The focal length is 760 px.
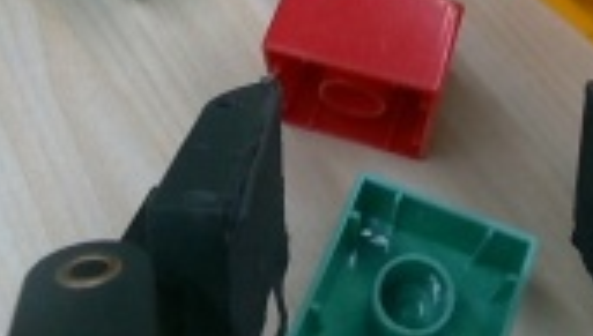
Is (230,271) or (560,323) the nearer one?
(230,271)

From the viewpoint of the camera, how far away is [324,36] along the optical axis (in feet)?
0.417

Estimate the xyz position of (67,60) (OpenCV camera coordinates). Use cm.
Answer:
(-4.8, -2.3, 16.5)

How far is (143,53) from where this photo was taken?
164 mm

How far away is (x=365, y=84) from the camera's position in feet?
0.436

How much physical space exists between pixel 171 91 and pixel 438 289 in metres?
0.071

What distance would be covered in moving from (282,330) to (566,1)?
0.093 metres

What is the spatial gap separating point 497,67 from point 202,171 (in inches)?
3.86

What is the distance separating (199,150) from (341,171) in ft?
0.237

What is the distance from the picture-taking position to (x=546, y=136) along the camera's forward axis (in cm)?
15.2

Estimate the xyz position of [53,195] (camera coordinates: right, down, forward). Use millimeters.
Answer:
(-47, 5, 154)

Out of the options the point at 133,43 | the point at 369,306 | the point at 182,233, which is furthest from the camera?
the point at 133,43

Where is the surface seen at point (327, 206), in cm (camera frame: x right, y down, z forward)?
(0.7, 0.7, 15.0)

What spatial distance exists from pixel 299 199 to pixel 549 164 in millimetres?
51

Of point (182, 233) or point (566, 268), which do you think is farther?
point (566, 268)

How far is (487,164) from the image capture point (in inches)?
5.93

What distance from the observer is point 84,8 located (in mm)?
169

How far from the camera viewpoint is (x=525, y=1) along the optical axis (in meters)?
0.163

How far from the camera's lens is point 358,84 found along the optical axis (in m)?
0.133

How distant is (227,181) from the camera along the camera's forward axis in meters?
0.076

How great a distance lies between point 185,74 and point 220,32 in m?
0.012

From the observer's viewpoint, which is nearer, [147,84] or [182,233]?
[182,233]

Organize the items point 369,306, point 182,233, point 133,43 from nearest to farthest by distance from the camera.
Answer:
point 182,233 < point 369,306 < point 133,43
